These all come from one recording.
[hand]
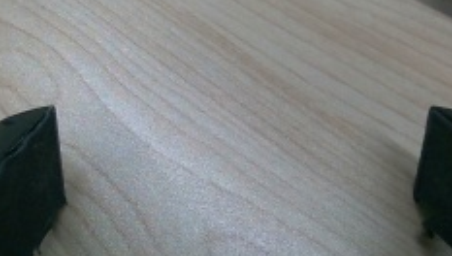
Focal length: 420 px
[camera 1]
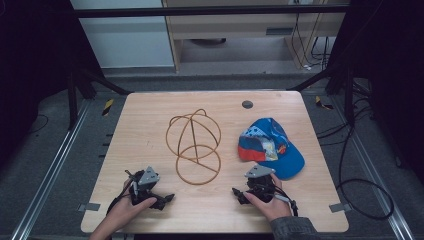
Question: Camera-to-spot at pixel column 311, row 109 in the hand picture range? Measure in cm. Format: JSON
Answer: {"answer_cm": 11.1}

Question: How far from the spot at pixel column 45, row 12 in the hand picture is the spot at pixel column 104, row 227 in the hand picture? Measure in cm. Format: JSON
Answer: {"answer_cm": 6.7}

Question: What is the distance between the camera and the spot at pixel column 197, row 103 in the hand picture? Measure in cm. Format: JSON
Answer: {"answer_cm": 11.0}

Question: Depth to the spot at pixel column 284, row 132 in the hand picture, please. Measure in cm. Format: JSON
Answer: {"answer_cm": 10.8}

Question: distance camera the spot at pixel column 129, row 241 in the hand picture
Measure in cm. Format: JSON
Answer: {"answer_cm": 9.5}

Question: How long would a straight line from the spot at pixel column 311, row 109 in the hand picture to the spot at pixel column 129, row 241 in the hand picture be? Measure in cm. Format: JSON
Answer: {"answer_cm": 5.6}

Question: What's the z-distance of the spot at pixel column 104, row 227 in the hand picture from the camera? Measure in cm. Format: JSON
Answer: {"answer_cm": 9.6}

